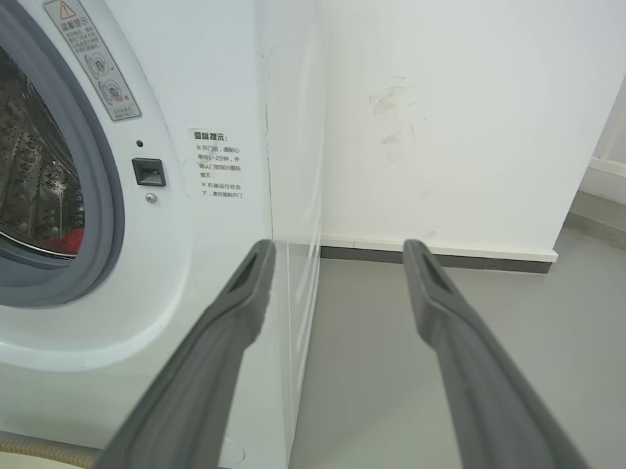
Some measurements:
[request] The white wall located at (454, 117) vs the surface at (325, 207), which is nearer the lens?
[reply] The white wall located at (454, 117).
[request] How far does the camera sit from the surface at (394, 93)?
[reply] 74.0cm.
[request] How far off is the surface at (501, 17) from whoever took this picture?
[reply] 63.1cm.
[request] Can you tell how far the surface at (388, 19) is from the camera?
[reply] 66.5cm.
